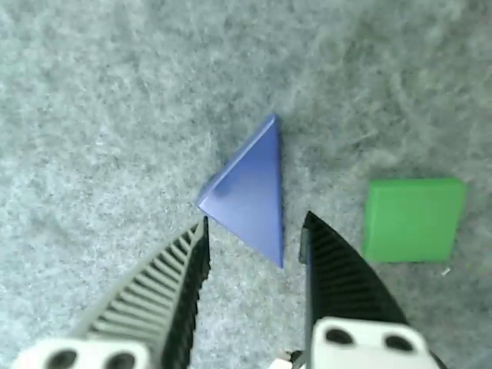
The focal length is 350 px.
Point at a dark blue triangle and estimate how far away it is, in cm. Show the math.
Location: (250, 193)
Endpoints: (200, 192), (281, 190)
Apparent size = √((281 - 200)² + (192 - 190)²) = 81 px
True size ≈ 3.3 cm
Depth = focal length × true size / apparent size = 350 × 3.3 / 81 = 14.3 cm
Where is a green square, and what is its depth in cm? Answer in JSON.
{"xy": [414, 219], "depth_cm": 14.1}
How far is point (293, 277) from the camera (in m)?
0.160
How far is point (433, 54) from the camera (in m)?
0.122
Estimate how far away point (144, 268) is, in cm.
9.8
